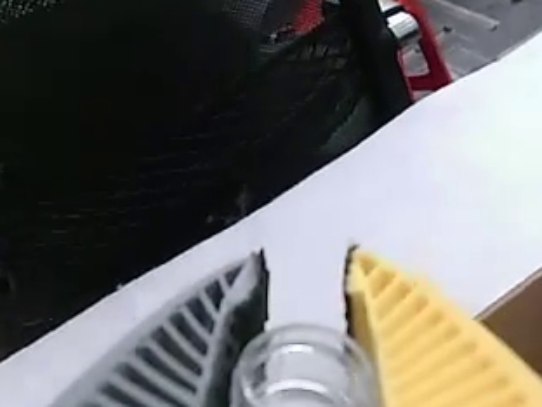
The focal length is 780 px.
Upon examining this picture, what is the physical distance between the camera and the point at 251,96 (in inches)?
28.97

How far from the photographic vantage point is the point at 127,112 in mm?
691

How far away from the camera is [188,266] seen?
0.47 meters

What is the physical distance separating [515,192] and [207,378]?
35.3 cm

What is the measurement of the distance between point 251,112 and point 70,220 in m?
0.19

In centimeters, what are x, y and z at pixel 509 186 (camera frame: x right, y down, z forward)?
(13.2, -0.9, 42.6)

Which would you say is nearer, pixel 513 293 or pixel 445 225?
pixel 513 293

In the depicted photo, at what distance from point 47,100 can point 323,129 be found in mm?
271

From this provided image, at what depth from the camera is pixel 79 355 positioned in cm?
44.6

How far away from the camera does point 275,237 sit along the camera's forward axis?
0.46 meters

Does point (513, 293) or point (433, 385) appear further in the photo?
point (513, 293)

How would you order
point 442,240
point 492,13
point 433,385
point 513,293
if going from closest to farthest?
point 433,385 < point 513,293 < point 442,240 < point 492,13

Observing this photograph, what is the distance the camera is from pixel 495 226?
1.339 feet

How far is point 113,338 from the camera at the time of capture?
0.45m

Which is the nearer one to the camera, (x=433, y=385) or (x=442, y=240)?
(x=433, y=385)

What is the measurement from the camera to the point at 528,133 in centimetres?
45.6

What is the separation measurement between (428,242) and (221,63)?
34.9 centimetres

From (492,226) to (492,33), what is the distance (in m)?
1.51

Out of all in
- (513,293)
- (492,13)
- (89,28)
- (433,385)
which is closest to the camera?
(433,385)

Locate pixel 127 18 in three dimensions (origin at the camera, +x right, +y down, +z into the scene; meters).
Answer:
(-0.118, -0.153, 0.647)

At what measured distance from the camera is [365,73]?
0.77 m

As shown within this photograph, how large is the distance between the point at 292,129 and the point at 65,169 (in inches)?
8.56

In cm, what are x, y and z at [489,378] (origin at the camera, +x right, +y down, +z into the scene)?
(2.7, 2.2, 9.8)
